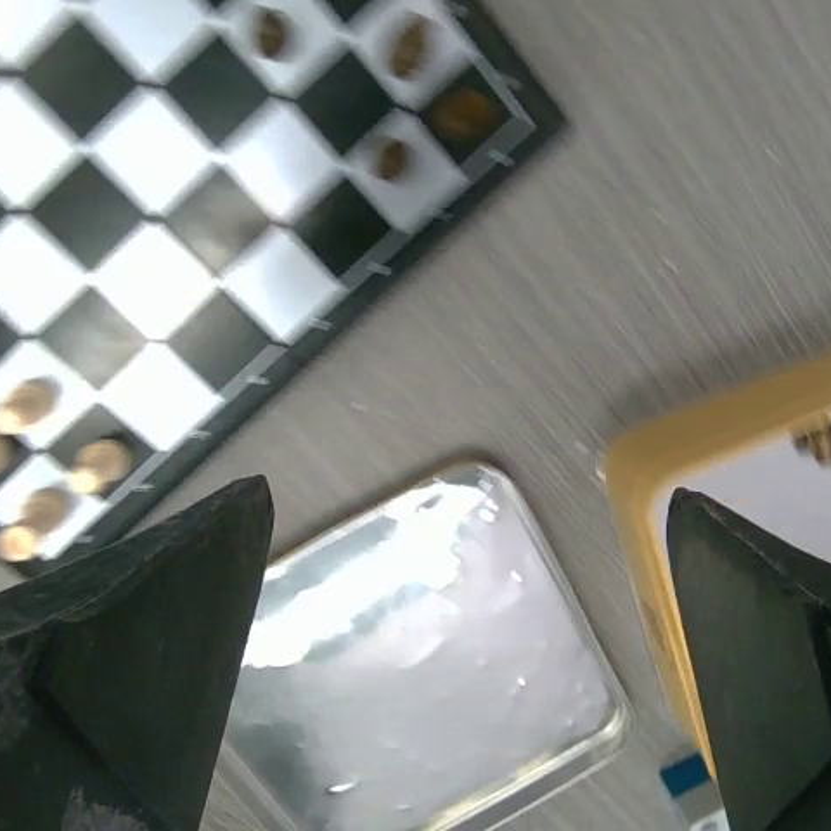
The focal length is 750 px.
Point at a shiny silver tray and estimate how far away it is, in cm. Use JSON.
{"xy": [430, 702], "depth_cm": 36.8}
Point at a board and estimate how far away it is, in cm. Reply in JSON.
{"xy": [135, 186], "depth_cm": 26.6}
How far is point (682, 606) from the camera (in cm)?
13.8
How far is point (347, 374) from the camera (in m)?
0.317
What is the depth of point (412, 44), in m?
0.270
